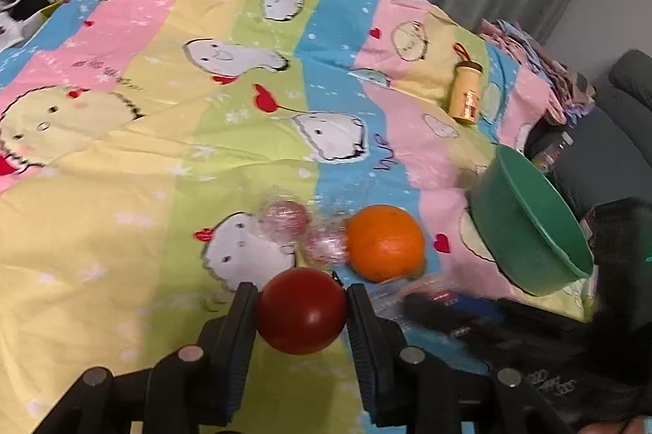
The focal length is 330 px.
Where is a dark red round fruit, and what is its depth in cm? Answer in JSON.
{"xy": [303, 303], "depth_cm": 10.4}
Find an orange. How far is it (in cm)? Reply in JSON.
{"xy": [385, 240], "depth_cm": 22.3}
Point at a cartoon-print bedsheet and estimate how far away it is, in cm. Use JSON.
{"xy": [72, 221], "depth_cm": 17.4}
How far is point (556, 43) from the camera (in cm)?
108.7
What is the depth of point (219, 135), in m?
0.290
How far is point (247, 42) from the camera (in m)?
0.532
